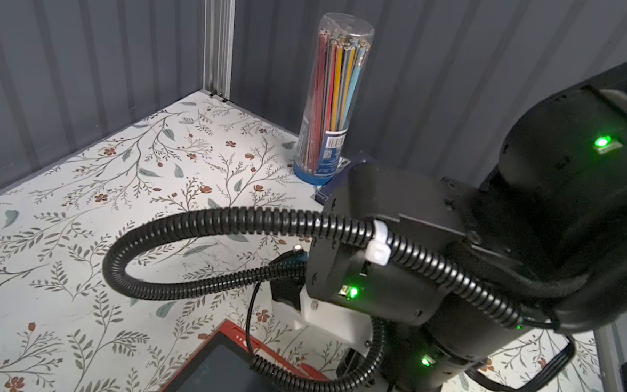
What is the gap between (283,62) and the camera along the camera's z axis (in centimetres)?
67.8

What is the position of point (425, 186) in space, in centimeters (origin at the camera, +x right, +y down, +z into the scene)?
(5.1, -0.3, 16.9)

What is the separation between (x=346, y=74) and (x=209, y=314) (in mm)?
312

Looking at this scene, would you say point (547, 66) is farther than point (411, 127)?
No

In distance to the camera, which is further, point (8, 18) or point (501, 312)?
point (8, 18)

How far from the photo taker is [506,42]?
1.722 ft

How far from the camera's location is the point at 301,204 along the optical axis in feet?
1.690

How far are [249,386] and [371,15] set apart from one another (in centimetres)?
51.7

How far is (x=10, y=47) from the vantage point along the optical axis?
395mm

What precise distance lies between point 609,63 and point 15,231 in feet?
2.381

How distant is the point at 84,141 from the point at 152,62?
161mm

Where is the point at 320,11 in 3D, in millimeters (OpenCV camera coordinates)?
(9, -270, 611)

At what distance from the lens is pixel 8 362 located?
0.890 feet

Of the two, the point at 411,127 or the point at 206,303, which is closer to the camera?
the point at 206,303

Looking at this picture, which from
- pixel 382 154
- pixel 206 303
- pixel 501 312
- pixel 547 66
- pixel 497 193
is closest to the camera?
pixel 501 312

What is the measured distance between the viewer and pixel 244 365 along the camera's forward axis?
0.317 metres

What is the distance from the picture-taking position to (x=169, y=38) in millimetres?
609

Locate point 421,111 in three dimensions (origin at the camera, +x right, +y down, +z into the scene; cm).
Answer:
(17.4, -12.3, 61.1)

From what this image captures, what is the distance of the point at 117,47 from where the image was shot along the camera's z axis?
521mm

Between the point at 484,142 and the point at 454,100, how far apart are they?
0.260 ft

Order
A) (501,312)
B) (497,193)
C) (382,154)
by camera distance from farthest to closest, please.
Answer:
1. (382,154)
2. (497,193)
3. (501,312)

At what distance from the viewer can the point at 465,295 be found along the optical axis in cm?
14.2

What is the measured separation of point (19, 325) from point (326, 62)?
16.29 inches
